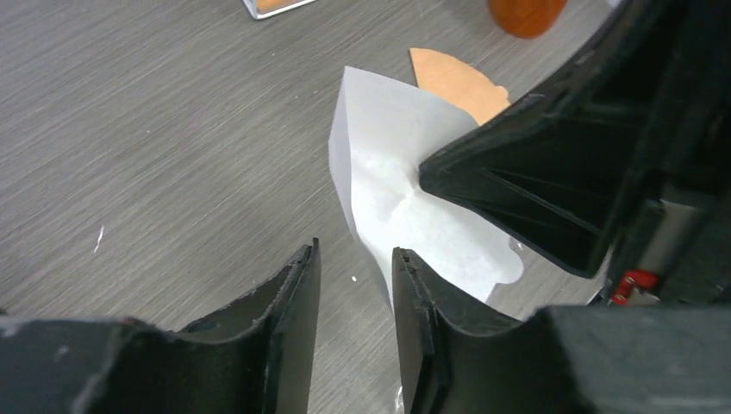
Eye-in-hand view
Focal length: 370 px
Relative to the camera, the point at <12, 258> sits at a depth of 0.328 m.
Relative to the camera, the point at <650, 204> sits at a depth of 0.094 m.
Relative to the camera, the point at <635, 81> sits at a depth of 0.091 m.
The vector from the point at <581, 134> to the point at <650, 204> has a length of 0.027 m.
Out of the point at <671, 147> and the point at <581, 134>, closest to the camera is the point at <671, 147>.
